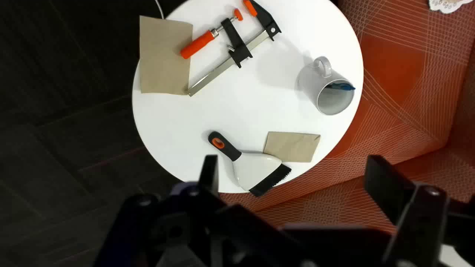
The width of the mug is 81 millimetres.
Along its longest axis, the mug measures 137 millimetres.
